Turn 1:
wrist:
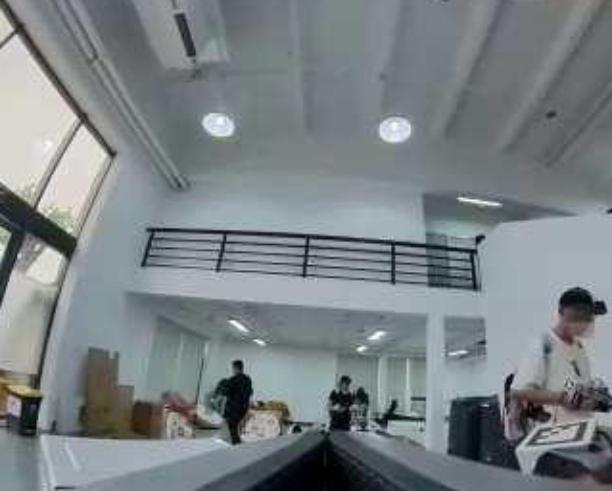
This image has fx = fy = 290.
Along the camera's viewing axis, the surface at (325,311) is 4.52 metres out.
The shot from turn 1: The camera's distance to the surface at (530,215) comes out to 5.05 metres.
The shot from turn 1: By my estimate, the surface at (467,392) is 4.71 metres from the camera.
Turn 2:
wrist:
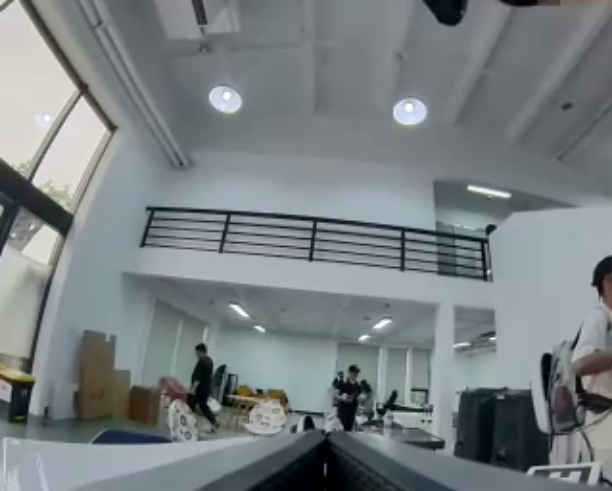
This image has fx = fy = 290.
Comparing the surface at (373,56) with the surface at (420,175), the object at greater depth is the surface at (420,175).
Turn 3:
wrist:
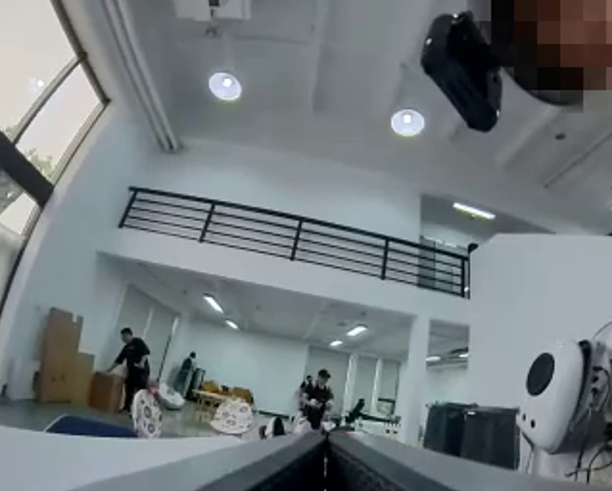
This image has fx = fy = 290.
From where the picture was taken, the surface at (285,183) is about 4.97 metres away.
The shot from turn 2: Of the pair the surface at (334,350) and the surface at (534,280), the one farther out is the surface at (334,350).
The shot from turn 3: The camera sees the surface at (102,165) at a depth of 3.93 metres.
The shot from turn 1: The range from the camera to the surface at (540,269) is 3.24 metres.
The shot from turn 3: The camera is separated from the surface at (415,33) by 3.65 metres.
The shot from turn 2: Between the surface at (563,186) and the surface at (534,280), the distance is 3.02 metres.
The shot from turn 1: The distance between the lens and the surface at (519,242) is 3.77 metres.
